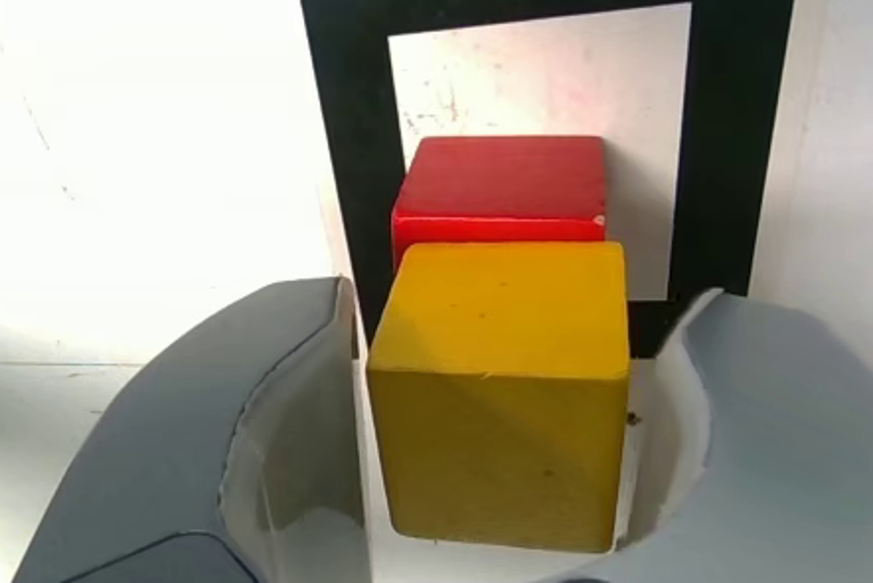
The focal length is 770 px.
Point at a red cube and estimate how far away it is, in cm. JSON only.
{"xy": [476, 188], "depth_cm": 15.5}
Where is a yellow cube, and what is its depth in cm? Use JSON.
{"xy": [498, 354], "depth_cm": 11.6}
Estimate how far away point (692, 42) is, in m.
0.155
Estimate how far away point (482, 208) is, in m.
0.147
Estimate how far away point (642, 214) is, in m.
0.179
